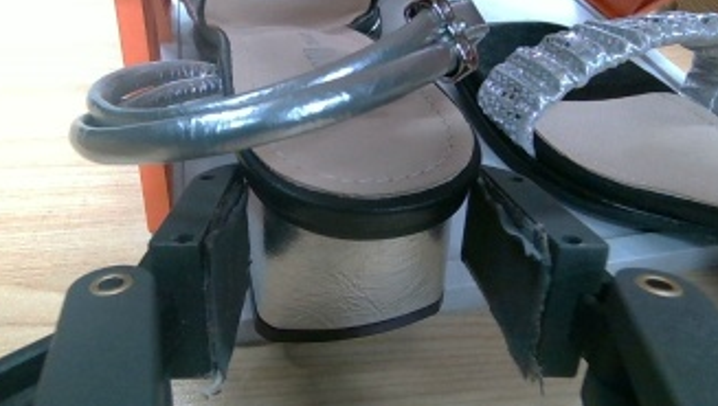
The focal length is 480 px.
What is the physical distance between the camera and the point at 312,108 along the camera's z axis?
0.283 feet

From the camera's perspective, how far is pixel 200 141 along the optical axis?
8.2 cm

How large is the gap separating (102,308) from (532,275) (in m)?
0.066

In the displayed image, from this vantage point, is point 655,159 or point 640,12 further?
point 640,12

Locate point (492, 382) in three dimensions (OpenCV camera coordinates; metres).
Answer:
(0.037, 0.050, 0.133)

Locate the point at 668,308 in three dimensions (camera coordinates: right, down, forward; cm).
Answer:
(4.2, 1.4, 6.8)

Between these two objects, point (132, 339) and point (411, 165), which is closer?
point (132, 339)

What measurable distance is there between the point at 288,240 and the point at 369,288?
1.9 centimetres

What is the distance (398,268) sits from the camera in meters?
0.091

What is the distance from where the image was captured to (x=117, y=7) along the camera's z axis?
0.121m

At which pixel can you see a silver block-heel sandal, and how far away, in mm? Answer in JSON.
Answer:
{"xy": [345, 156], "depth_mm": 88}

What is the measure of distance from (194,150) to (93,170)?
0.346 feet

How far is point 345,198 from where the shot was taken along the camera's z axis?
0.267ft

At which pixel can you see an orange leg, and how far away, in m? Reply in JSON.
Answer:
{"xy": [130, 5], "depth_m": 0.121}

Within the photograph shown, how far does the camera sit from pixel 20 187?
0.509ft

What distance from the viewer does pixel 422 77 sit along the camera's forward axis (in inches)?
3.74

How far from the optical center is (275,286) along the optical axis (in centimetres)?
9.6

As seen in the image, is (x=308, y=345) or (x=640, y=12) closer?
(x=308, y=345)

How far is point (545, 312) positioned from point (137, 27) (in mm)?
114
